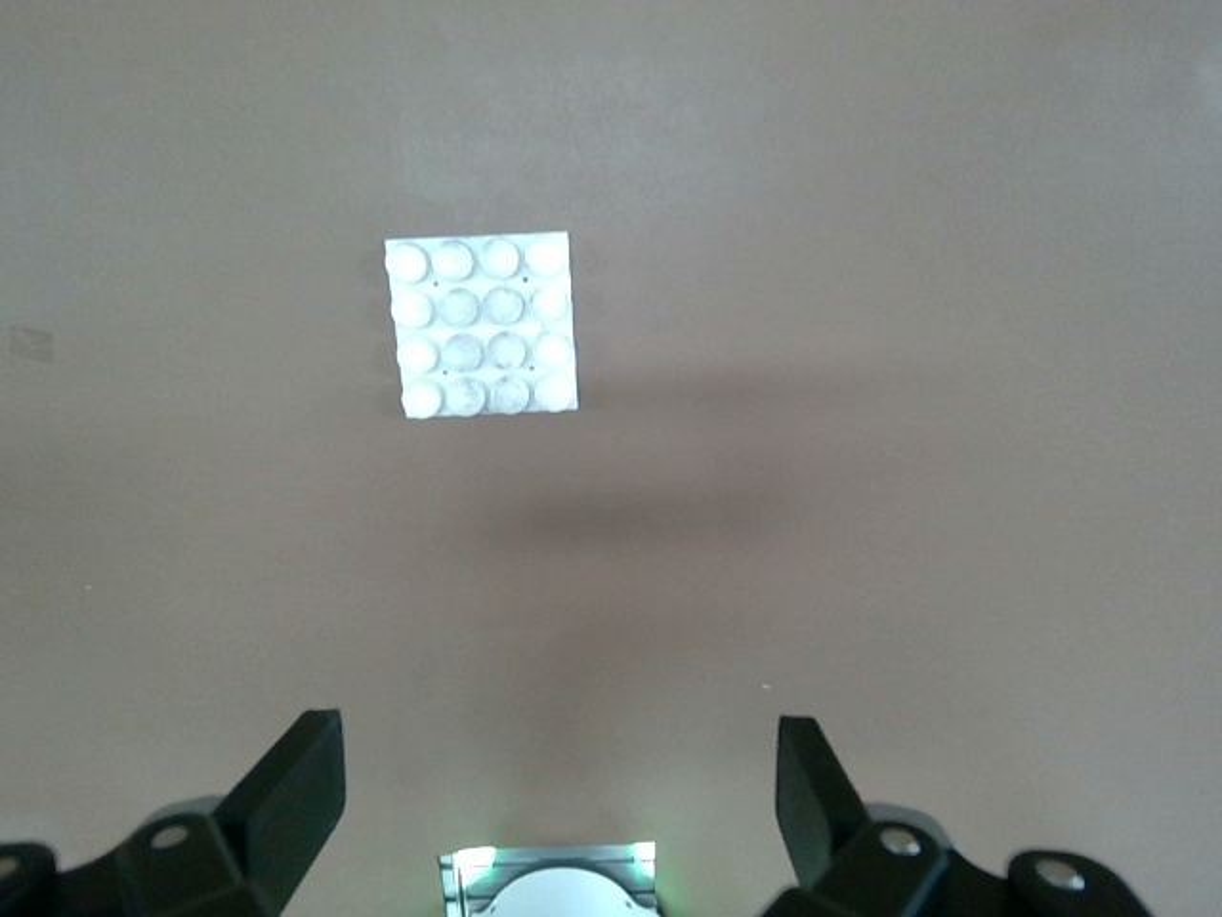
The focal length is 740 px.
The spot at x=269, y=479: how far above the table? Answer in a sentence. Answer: The spot at x=269, y=479 is 0 millimeters above the table.
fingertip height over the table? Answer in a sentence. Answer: The tool tip's height over the table is 406 millimeters.
